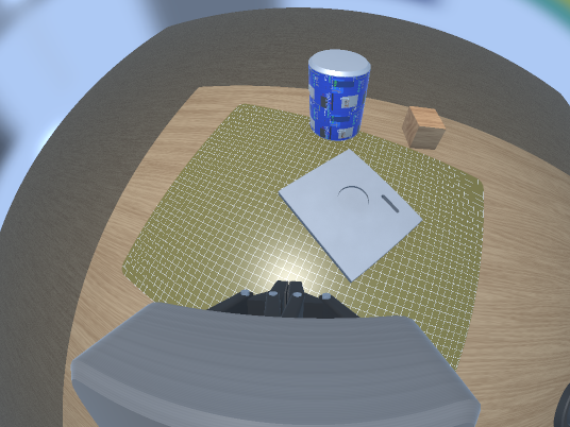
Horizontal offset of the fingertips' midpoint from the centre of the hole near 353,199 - 5.2 inches
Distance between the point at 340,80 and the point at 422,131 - 5.3 inches
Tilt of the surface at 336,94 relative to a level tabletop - 90°
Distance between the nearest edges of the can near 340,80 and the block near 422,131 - 2.7 inches
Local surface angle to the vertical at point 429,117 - 90°
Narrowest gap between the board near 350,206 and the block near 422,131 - 3.3 inches
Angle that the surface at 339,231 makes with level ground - 0°
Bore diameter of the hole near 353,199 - 1.4 inches
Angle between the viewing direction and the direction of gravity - 28°
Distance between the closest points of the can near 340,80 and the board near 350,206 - 0.8 inches
